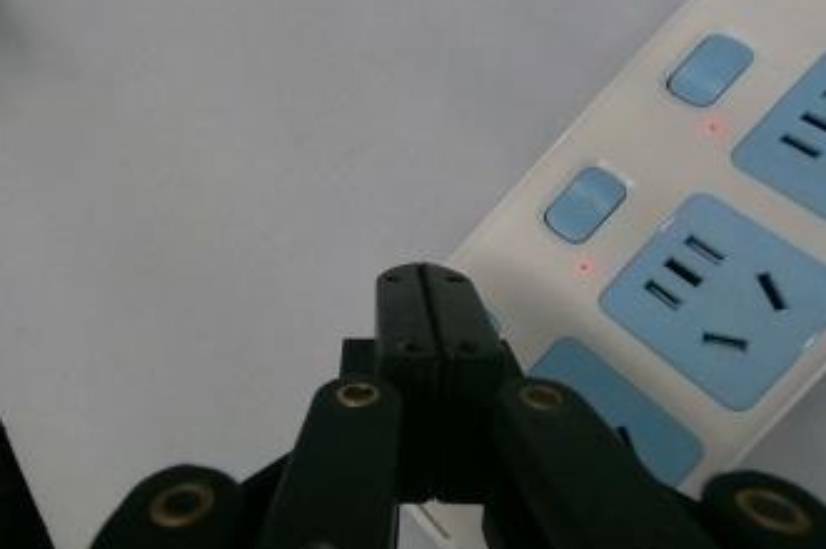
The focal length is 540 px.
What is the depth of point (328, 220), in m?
0.176
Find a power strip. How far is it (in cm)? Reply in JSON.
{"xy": [677, 260], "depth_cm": 11.2}
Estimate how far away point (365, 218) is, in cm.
17.2
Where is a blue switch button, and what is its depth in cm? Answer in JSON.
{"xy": [719, 61], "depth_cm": 12.1}
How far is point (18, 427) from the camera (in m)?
0.197
